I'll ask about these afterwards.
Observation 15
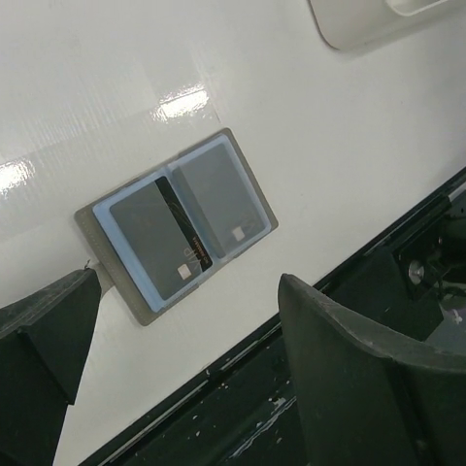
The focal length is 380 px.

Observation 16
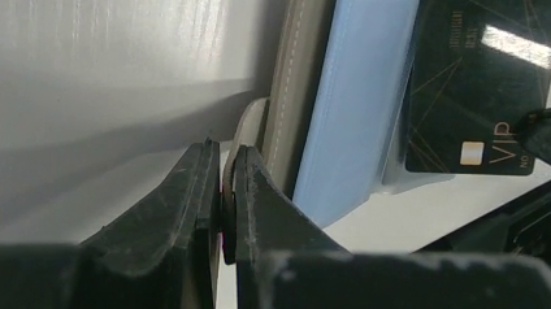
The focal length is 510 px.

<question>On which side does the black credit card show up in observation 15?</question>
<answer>left</answer>
